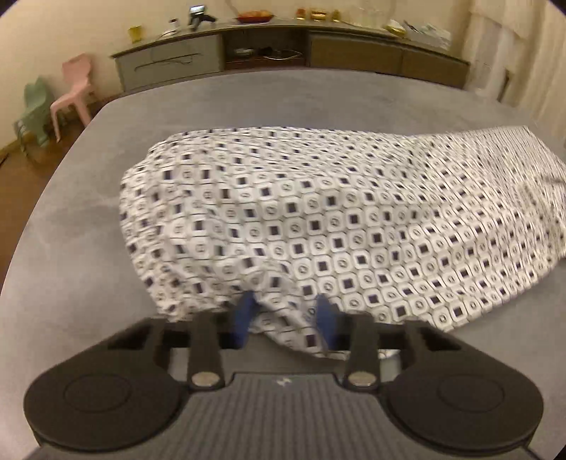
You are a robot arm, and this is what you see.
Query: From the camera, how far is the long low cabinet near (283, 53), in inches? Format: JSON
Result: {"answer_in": 49.5}
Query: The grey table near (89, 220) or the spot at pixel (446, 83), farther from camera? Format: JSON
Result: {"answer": "spot at pixel (446, 83)"}
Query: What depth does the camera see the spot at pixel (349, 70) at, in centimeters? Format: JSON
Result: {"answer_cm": 124.2}
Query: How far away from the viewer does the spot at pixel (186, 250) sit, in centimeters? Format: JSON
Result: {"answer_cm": 13.3}
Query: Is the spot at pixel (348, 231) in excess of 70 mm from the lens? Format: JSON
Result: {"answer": true}
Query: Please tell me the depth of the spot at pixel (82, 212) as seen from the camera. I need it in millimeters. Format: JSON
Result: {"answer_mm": 189}
